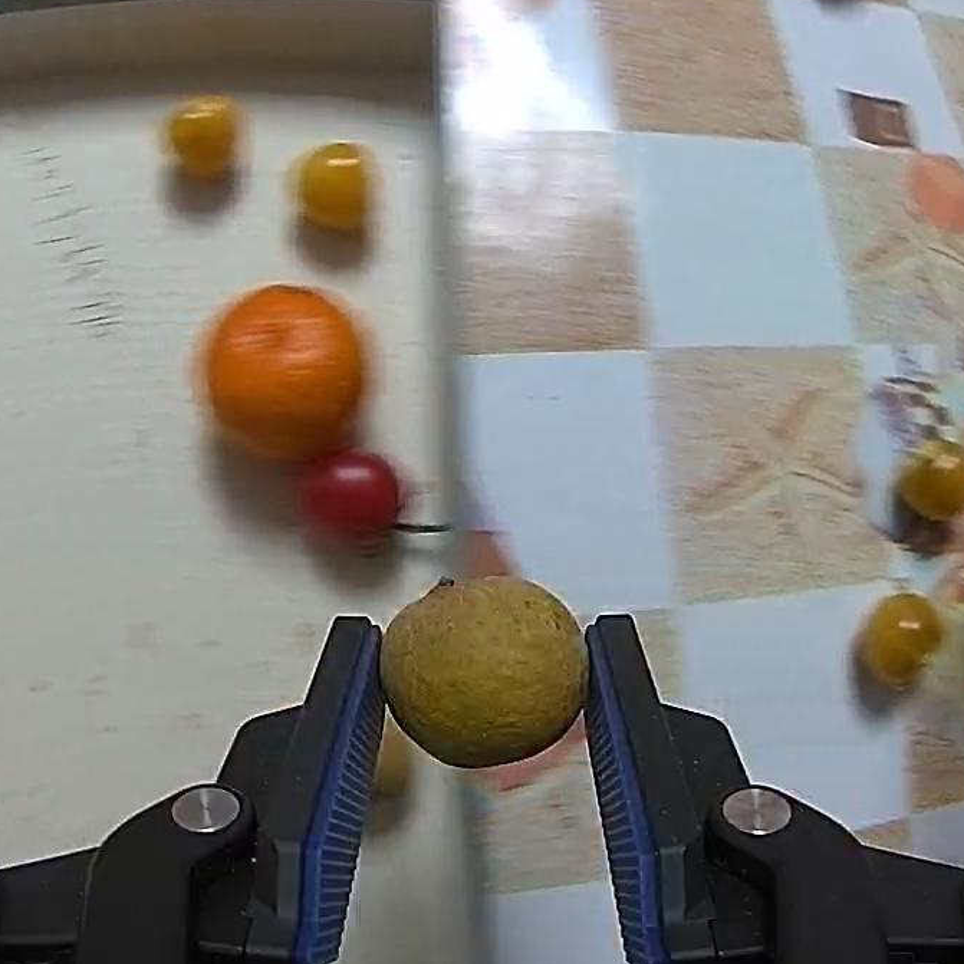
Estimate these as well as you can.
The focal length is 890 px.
- Which would a lidar pulse from the camera bounce back from later: the tan longan or the cherry tomato at [351, 492]?
= the cherry tomato
- Suppose you list the objects from nearest to farthest relative to the camera. Is the cherry tomato at [351, 492] listed later than the tan longan?
= yes
